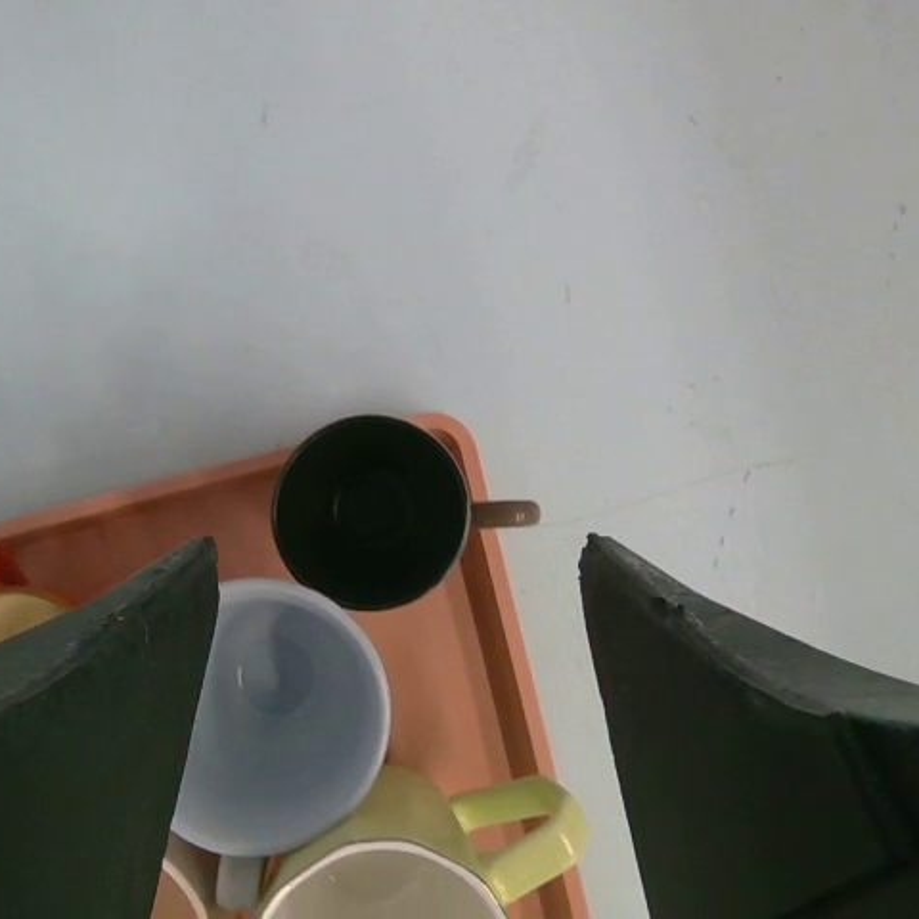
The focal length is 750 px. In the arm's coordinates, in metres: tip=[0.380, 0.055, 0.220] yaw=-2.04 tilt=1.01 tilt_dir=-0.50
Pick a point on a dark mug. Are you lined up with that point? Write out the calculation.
Dark mug: at (374, 512)
Spot straight below the gripper: (389, 556)
Error right in the picture ≈ -0.007 m
Error up in the picture ≈ 0.020 m
Picture right, in the arm's axes = (cos(yaw), sin(yaw)) = (cos(-2.04), sin(-2.04)) = (-0.452, -0.892)
Picture up, in the arm's axes = (-sin(yaw), cos(yaw)) = (0.892, -0.452)
Move = error right * picture right + error up * picture up = -0.007 * (-0.452, -0.892) + 0.020 * (0.892, -0.452) = (0.021, -0.003) m
New position = tip + move = (0.380, 0.055) + (0.021, -0.003) = (0.401, 0.052) m
Distance to move = sqrt(0.021^2 + (-0.003)^2) = 0.021 m
Lined up (within 0.02 m)? 0.021 >= 0.02, so no
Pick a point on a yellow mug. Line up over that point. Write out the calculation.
Yellow mug: at (399, 860)
Spot straight below the gripper: (389, 556)
Error right in the picture ≈ 0.001 m
Error up in the picture ≈ -0.090 m
Picture right, in the arm's axes = (cos(yaw), sin(yaw)) = (cos(-2.04), sin(-2.04)) = (-0.452, -0.892)
Picture up, in the arm's axes = (-sin(yaw), cos(yaw)) = (0.892, -0.452)
Move = error right * picture right + error up * picture up = 0.001 * (-0.452, -0.892) + (-0.090) * (0.892, -0.452) = (-0.081, 0.040) m
New position = tip + move = (0.380, 0.055) + (-0.081, 0.040) = (0.299, 0.095) m
Distance to move = sqrt((-0.081)^2 + 0.040^2) = 0.090 m
Lined up to begin with (within 0.02 m)? 0.090 >= 0.02, so no
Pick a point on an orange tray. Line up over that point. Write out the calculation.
Orange tray: at (468, 718)
Spot straight below the gripper: (389, 556)
Error right in the picture ≈ 0.035 m
Error up in the picture ≈ -0.072 m
Picture right, in the arm's axes = (cos(yaw), sin(yaw)) = (cos(-2.04), sin(-2.04)) = (-0.452, -0.892)
Picture up, in the arm's axes = (-sin(yaw), cos(yaw)) = (0.892, -0.452)
Move = error right * picture right + error up * picture up = 0.035 * (-0.452, -0.892) + (-0.072) * (0.892, -0.452) = (-0.080, 0.001) m
New position = tip + move = (0.380, 0.055) + (-0.080, 0.001) = (0.300, 0.056) m
Distance to move = sqrt((-0.080)^2 + 0.001^2) = 0.080 m
Lined up to begin with (within 0.02 m)? 0.080 >= 0.02, so no
